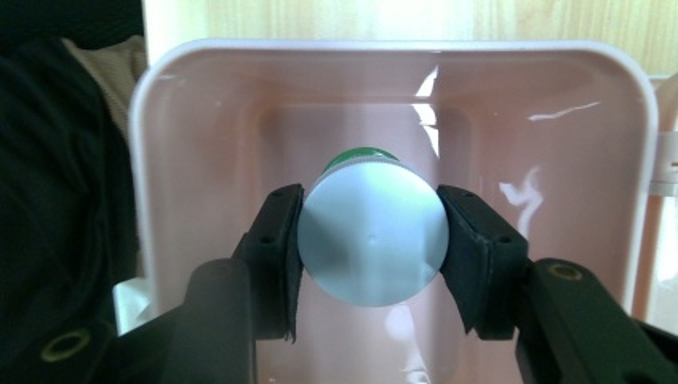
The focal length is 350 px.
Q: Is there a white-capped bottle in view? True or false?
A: True.
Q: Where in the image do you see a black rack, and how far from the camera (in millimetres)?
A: Not in view.
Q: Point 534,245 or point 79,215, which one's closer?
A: point 534,245
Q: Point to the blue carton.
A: Not in the image.
